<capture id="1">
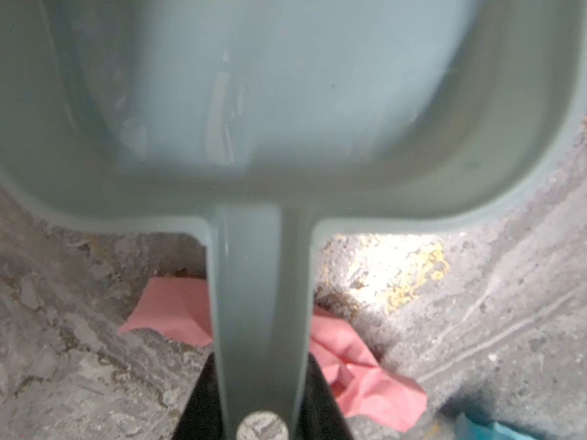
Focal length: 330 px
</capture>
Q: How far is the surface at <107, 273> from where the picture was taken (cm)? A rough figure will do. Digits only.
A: 11
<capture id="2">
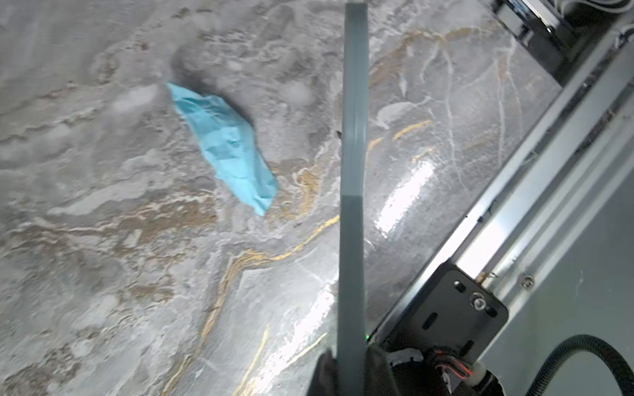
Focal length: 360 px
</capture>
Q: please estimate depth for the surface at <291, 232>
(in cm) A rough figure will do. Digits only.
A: 28
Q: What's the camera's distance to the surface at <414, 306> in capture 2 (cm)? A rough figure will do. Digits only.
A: 30
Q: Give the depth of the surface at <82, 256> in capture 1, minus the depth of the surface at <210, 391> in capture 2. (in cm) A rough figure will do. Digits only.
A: -21
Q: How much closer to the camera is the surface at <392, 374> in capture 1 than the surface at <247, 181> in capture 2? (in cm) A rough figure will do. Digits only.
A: 14
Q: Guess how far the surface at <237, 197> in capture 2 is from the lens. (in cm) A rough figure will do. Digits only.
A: 27
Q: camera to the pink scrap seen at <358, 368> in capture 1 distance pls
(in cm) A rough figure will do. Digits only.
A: 11
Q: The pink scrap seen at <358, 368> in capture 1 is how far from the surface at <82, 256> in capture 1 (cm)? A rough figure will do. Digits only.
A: 10
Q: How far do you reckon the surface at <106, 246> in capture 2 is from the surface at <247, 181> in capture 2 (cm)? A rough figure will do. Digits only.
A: 12
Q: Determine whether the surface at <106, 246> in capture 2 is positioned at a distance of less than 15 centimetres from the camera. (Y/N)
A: N
